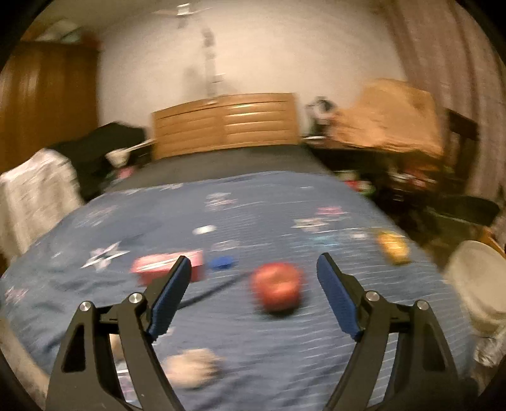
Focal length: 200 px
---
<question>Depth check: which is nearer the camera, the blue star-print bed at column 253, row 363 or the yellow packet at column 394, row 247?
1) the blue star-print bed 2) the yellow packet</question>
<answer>1</answer>
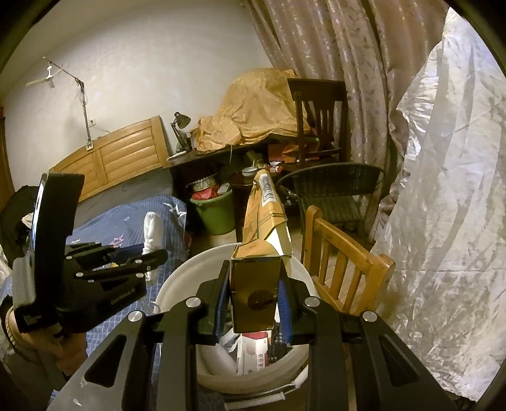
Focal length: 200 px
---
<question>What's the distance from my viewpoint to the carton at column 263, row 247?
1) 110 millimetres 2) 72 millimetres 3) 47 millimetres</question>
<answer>1</answer>
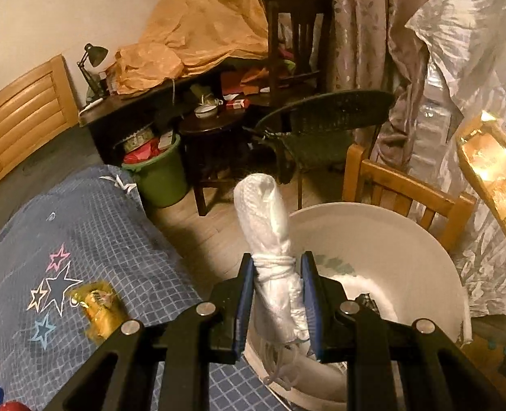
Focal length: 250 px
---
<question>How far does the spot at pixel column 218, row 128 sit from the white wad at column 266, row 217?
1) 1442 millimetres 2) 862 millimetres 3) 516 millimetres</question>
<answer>2</answer>
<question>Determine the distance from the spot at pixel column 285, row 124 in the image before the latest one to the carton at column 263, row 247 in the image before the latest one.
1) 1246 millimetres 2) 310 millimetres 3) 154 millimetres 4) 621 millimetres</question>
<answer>1</answer>
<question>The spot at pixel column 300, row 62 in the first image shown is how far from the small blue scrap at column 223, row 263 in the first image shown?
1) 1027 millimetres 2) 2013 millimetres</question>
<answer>2</answer>
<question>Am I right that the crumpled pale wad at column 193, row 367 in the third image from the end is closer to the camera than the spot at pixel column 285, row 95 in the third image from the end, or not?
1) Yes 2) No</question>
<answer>1</answer>
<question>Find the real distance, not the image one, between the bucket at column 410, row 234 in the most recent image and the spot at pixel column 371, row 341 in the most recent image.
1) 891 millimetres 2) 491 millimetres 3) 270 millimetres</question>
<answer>3</answer>
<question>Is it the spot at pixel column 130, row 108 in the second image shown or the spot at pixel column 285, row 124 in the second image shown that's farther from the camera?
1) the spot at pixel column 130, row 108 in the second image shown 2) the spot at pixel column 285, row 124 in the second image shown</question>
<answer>1</answer>
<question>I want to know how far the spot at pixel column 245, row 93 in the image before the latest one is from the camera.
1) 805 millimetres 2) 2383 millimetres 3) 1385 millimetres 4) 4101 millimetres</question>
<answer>3</answer>
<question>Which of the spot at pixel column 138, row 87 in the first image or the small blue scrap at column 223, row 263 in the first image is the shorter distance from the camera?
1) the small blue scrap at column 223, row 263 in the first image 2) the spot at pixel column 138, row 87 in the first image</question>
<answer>1</answer>
